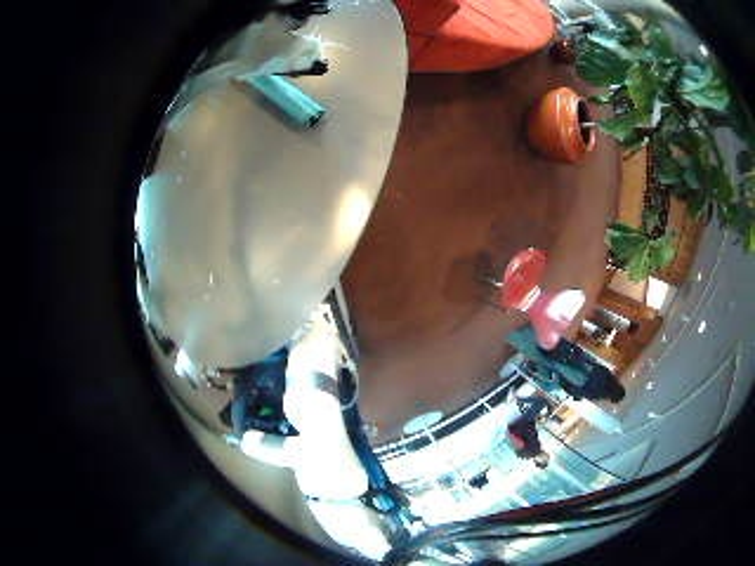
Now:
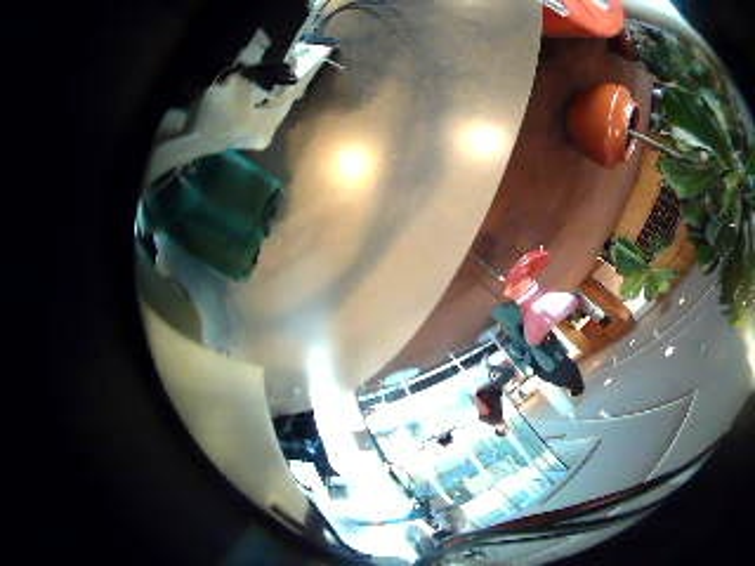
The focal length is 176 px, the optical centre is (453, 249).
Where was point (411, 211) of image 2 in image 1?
[358, 126]
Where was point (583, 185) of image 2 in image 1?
[565, 193]
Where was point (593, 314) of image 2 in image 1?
[618, 325]
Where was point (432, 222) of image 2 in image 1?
[366, 131]
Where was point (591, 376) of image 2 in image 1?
[631, 386]
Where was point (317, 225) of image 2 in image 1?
[328, 128]
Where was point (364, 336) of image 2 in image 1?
[334, 193]
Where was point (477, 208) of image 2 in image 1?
[386, 127]
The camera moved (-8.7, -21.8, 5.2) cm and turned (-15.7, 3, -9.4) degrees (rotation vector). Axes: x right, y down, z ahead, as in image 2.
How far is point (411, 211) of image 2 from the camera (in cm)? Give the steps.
Match in image 1: (358, 126)
Lens distortion: too large to triangulate
Depth: about 8.0 cm
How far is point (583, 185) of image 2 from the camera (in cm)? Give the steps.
Match in image 1: (565, 193)
Lens distortion: too large to triangulate
Depth: about 170.0 cm
